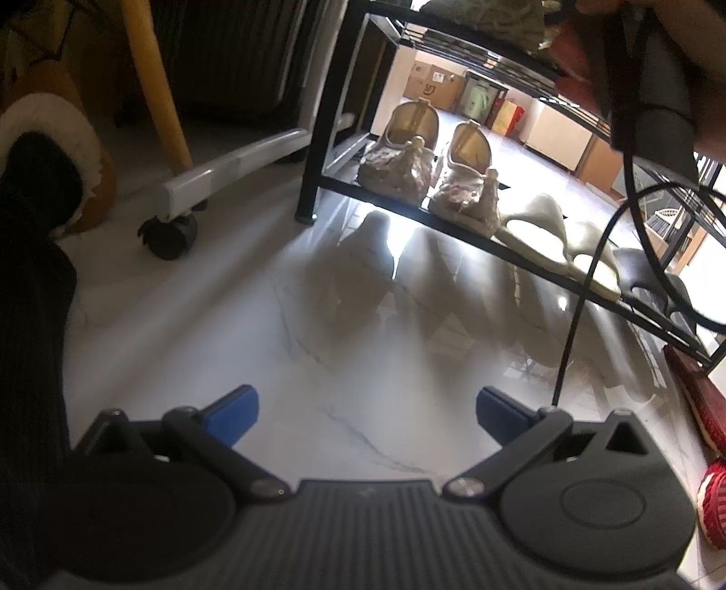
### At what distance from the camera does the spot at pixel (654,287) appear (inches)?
15.0

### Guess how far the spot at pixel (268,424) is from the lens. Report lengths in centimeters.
19.1

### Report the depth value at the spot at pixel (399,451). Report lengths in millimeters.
203

